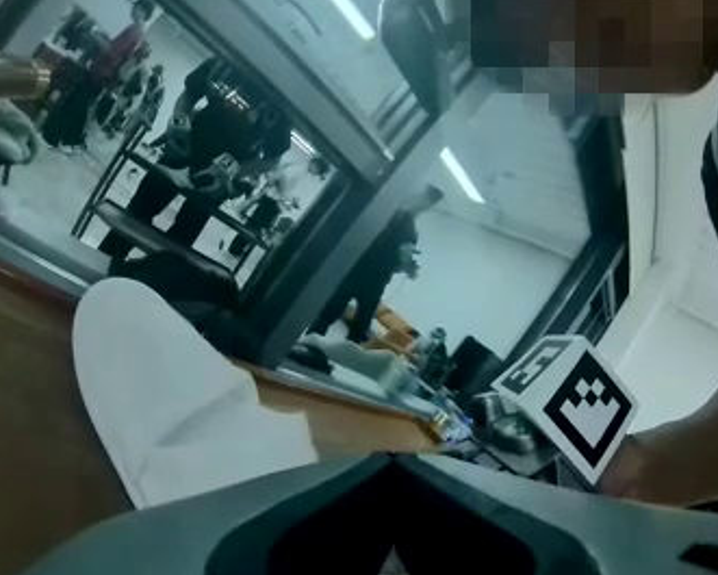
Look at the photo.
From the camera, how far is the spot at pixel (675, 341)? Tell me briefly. Its depth is about 2.56 m.
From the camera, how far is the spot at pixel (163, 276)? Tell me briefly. Its depth is about 0.81 m.
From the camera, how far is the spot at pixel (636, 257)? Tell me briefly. Its depth is about 2.01 m.
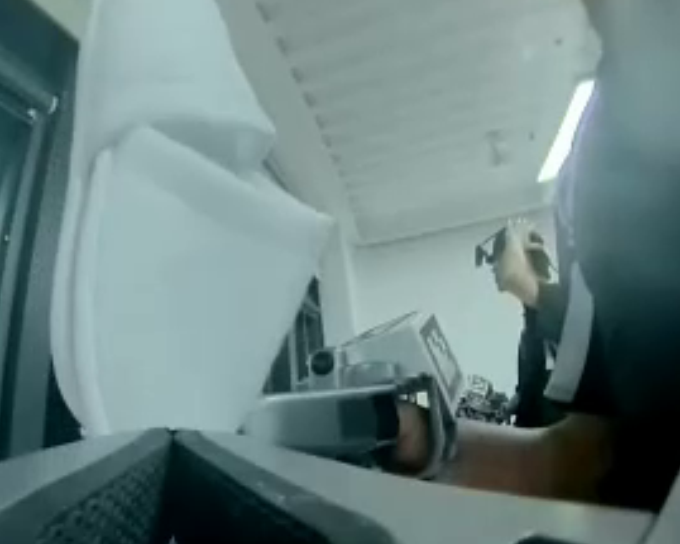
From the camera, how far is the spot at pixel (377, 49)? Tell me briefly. Its depth is about 2.08 m.
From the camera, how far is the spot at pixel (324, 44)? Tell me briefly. Its depth is about 1.96 m.
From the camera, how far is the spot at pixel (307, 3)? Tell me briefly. Its depth is about 1.69 m.
